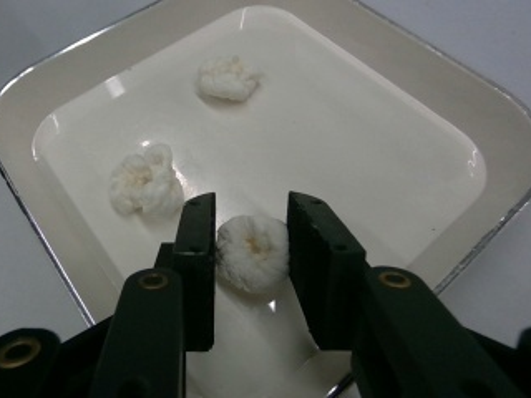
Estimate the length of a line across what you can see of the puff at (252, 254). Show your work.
Physical span ≈ 2.0 cm
Endpoints: (252, 214), (252, 294)
Span in the image = 294 - 214 = 80 px
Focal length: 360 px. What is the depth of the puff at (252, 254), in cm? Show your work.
Distance from the camera = focal length · physical span / span in the image = 360 · 2.0 / 80 = 9.0 cm
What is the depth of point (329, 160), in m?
0.131
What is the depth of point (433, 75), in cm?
13.5
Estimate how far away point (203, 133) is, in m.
0.140
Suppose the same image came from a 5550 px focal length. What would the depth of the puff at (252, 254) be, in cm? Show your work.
Distance from the camera = focal length · physical span / span in the image = 5550 · 2.0 / 80 = 138.8 cm
